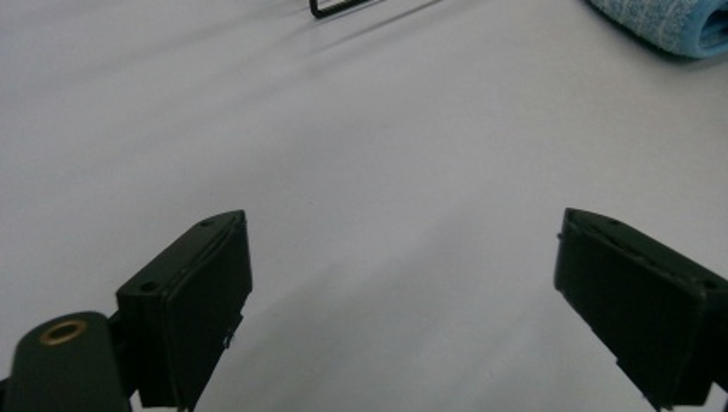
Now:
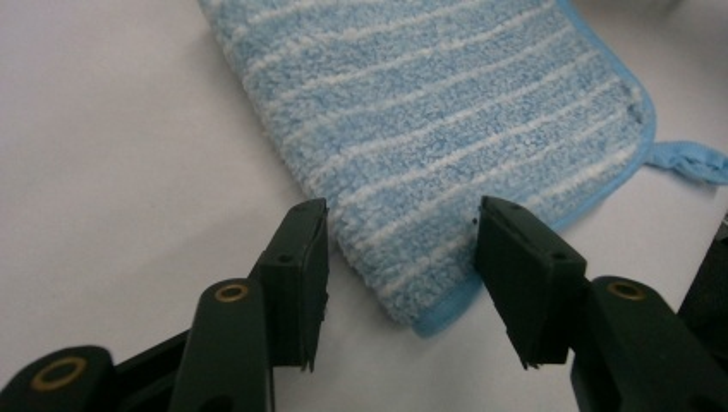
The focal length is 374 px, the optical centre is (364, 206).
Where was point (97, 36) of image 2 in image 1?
[452, 68]
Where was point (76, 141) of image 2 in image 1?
[464, 128]
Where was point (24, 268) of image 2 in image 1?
[464, 201]
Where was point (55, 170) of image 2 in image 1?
[459, 145]
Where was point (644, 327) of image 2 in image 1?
on the gripper
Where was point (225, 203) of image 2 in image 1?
[575, 170]
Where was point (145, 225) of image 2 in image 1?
[527, 180]
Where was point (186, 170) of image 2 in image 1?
[540, 148]
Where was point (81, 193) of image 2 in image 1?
[479, 158]
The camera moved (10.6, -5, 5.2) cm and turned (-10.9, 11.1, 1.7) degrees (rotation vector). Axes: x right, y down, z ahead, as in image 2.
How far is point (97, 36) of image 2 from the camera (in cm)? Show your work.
Match in image 1: (452, 68)
Lens distortion: small
With the camera's turn undone = (452, 68) rotated by (10.9, -11.1, -1.7) degrees = (377, -17)
Parallax in x = 377 − 97 = 280 px
Pixels from centre = 377 − 364 = 13 px
Depth = (focal length × move right − pixels from centre × move ahead) / parallax = (374 × 10.6 − 13 × 5.2) / 280 = (3964.4 − 67.6) / 280 = 3896.8 / 280 = 13.9 cm
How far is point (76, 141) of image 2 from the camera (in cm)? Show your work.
Match in image 1: (464, 128)
Lens distortion: small
With the camera's turn undone = (464, 128) rotated by (10.9, -11.1, -1.7) degrees = (389, 51)
Parallax in x = 389 − 76 = 313 px
Pixels from centre = 389 − 364 = 25 px
Depth = (focal length × move right − pixels from centre × move ahead) / parallax = (374 × 10.6 − 25 × 5.2) / 313 = (3964.4 − 130) / 313 = 3834.4 / 313 = 12.3 cm
